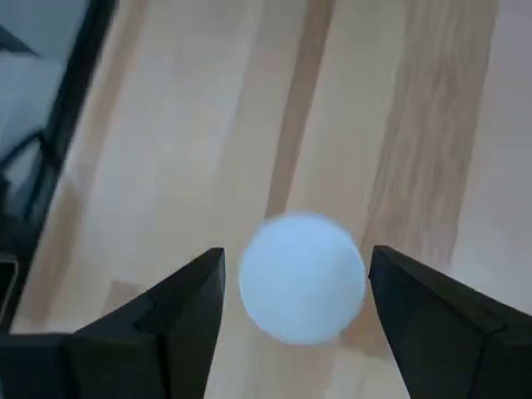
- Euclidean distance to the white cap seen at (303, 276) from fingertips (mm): 8
